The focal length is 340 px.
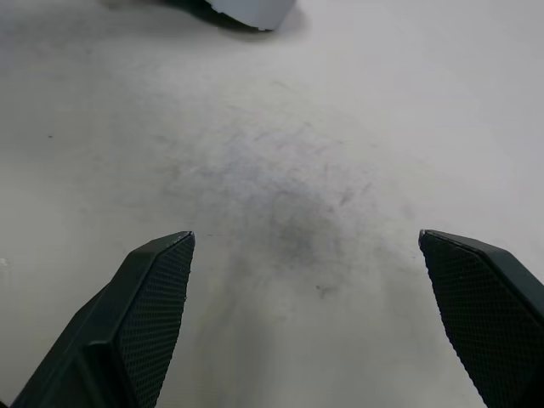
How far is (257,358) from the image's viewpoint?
114mm

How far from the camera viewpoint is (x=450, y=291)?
8.6cm

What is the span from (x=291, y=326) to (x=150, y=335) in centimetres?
6.6

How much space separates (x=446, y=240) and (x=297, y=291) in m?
0.061

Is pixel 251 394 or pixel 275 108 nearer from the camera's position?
pixel 251 394

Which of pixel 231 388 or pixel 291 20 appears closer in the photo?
pixel 231 388

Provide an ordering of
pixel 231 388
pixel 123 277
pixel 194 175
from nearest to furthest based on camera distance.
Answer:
1. pixel 123 277
2. pixel 231 388
3. pixel 194 175

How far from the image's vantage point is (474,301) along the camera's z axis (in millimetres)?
75

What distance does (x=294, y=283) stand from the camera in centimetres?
13.3

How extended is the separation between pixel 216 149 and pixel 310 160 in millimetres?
47

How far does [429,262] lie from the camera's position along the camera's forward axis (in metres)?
0.097

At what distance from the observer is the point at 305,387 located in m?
0.111

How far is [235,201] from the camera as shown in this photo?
14.8cm

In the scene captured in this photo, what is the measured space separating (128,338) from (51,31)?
0.612ft

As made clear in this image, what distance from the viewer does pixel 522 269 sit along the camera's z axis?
6.9 centimetres

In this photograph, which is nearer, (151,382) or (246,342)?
(151,382)

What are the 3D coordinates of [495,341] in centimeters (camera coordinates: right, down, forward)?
(4.7, 2.8, 6.9)

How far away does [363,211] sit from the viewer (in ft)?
0.524

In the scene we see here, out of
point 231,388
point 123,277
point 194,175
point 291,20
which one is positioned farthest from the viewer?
point 291,20

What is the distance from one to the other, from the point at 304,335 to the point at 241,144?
9.3cm

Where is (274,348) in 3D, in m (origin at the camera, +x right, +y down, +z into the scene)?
(0.002, 0.051, 0.117)

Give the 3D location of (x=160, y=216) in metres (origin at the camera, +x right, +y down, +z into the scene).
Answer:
(-0.044, 0.005, 0.137)

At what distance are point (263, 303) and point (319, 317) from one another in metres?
0.022
